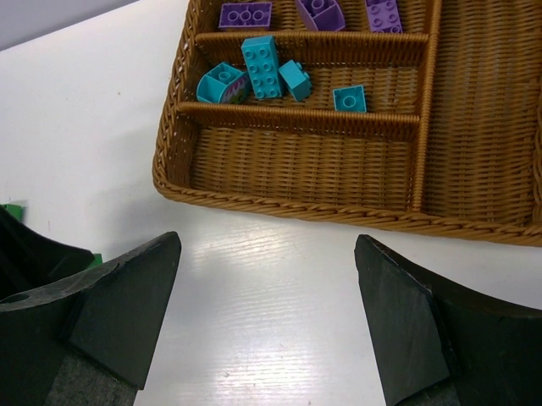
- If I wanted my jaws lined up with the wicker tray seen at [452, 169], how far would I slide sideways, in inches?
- Taken left-right from the claw, the wicker tray seen at [452, 169] is located 7.1 inches to the right.
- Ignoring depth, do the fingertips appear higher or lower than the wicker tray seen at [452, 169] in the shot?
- In the shot, the fingertips appear lower than the wicker tray seen at [452, 169].
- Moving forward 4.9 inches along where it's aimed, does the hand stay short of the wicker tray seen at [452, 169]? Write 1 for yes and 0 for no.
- 1
